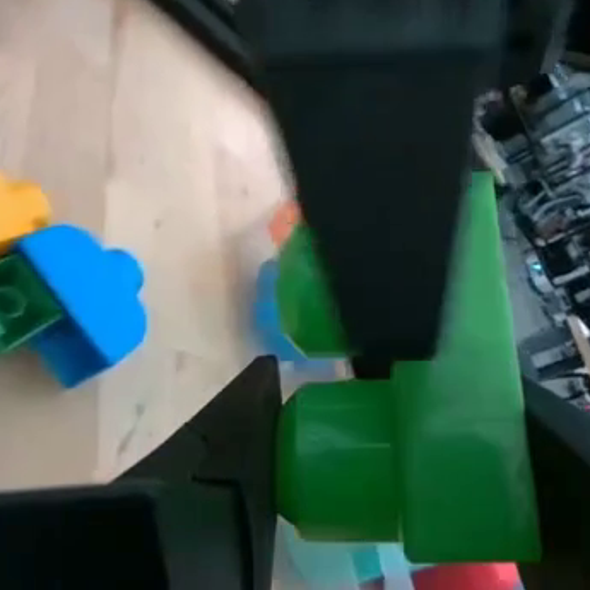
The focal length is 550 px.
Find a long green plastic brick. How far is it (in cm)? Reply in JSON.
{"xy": [406, 467], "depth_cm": 7.7}
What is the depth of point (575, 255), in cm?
490.3
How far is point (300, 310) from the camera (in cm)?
9.5
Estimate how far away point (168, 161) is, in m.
0.375
